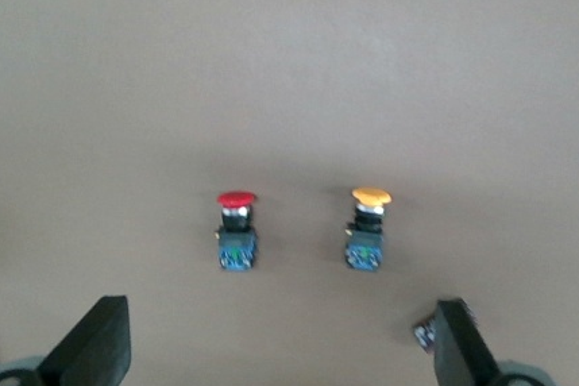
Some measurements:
Forward gap along the approach axis between gripper tips and the red-capped button located at (232, 199)? Use m. Reply in plain English. Answer: 0.371 meters forward.
Is the yellow button located at (370, 196) positioned less than 0.9 meters from the arm's fingertips? (Y/N) Answer: Y
Compared with the jaws, is the red-capped button located at (232, 199) on the left or the right? Reply in plain English. Answer: left
